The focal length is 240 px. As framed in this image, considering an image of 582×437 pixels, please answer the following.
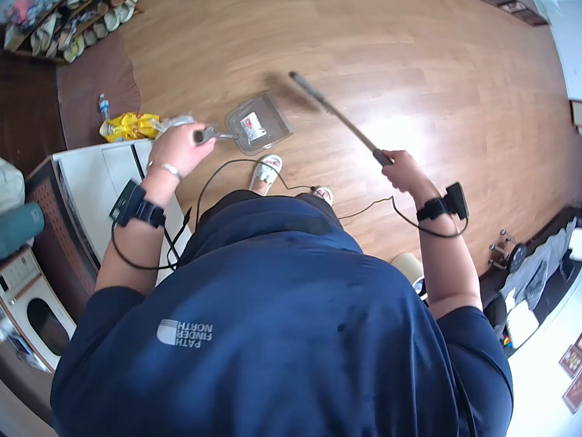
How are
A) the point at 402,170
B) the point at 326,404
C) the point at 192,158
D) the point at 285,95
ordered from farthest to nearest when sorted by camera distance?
the point at 285,95 > the point at 402,170 > the point at 192,158 > the point at 326,404

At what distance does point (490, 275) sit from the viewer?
1858mm

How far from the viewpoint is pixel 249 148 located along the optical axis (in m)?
1.211

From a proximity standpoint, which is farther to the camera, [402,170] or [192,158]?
[402,170]

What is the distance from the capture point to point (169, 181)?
0.353m

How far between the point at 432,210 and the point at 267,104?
1063mm

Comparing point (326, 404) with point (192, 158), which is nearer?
point (326, 404)

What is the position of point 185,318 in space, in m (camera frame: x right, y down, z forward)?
(-0.083, 0.079, 0.165)

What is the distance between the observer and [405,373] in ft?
0.510

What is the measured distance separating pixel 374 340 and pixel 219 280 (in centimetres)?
14.2

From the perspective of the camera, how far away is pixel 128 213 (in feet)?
0.968

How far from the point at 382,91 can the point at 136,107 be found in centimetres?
147.4

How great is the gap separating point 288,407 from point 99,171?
2.876 ft

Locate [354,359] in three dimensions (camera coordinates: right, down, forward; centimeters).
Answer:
(5.1, 11.5, 16.7)

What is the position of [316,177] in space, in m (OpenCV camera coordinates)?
(0.147, -0.234, 1.372)

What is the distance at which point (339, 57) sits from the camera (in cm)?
115.3

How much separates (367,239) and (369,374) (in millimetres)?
1530

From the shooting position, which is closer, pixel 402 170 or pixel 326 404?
pixel 326 404

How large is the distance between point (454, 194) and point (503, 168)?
6.861 ft

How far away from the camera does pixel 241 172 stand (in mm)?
1303

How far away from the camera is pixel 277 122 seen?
1212mm

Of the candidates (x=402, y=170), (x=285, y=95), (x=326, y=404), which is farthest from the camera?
(x=285, y=95)

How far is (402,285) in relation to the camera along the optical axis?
0.230 m
